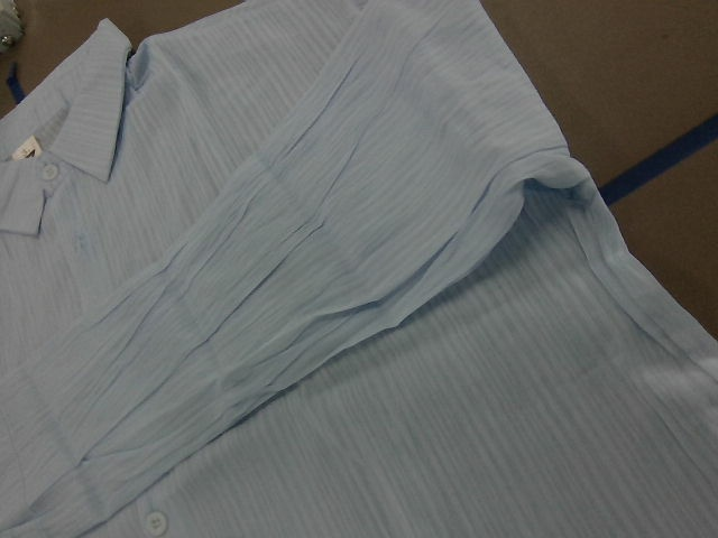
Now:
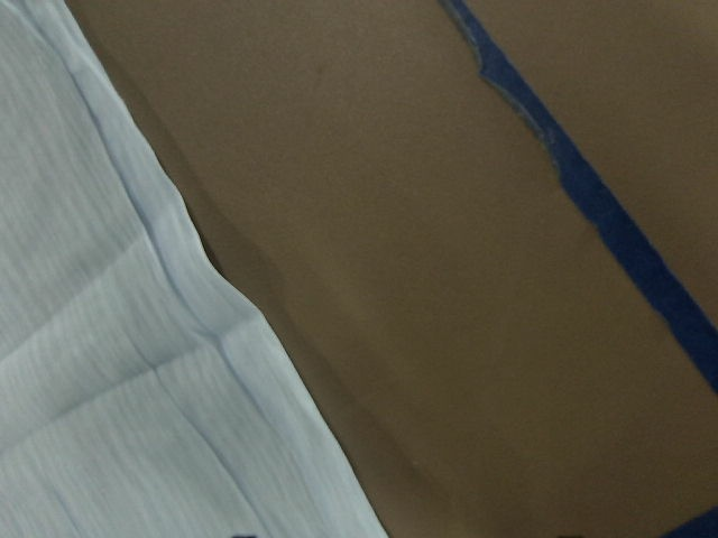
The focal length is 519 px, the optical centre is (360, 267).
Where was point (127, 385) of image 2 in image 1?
out of view
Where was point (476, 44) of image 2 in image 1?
out of view
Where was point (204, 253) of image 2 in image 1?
out of view
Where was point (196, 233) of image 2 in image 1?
out of view
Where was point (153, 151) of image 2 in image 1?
out of view
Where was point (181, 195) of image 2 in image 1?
out of view
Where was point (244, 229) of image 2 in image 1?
out of view
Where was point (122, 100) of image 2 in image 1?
out of view
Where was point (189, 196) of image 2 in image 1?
out of view
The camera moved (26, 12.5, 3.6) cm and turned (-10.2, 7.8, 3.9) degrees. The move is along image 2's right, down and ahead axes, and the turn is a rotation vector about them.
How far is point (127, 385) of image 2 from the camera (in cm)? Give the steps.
Match in image 1: out of view, so can't triangulate
Estimated depth ≈ 18.0 cm
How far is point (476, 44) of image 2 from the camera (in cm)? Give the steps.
Match in image 1: out of view, so can't triangulate
Estimated depth ≈ 15.9 cm
